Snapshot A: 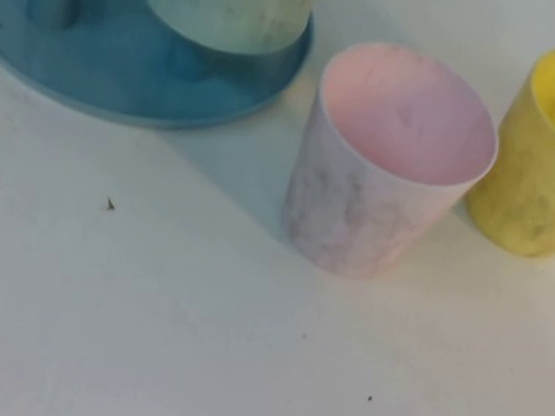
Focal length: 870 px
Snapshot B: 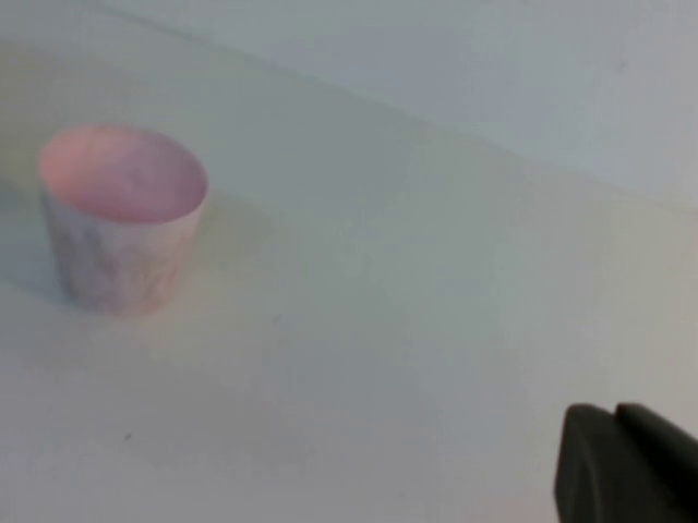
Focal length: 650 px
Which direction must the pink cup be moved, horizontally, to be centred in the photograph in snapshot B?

Right.

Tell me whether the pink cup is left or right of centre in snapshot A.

Right.

